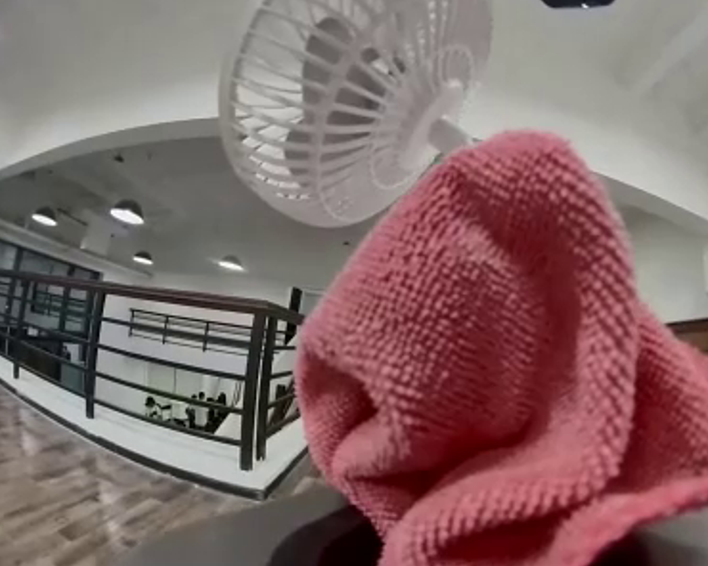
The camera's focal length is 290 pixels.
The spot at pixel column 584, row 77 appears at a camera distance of 158.0 centimetres.
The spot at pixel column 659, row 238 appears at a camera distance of 214.5 centimetres.
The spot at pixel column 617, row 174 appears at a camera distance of 137.1 centimetres.
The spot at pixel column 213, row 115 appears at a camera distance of 187.4 centimetres.
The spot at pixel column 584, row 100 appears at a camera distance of 154.6 centimetres.
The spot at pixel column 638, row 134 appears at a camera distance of 142.3 centimetres.
